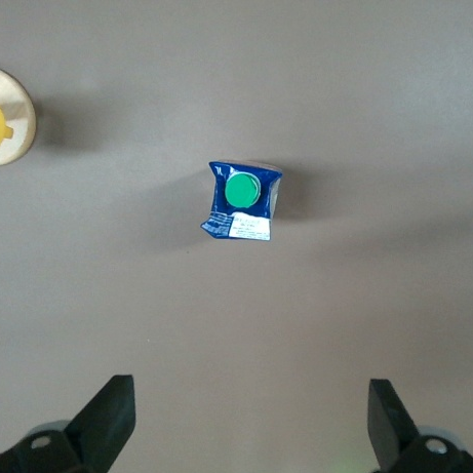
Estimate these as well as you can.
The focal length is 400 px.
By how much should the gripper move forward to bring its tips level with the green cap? Still 21.5cm.
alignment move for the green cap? Shift 2.1cm left and 10.4cm up.
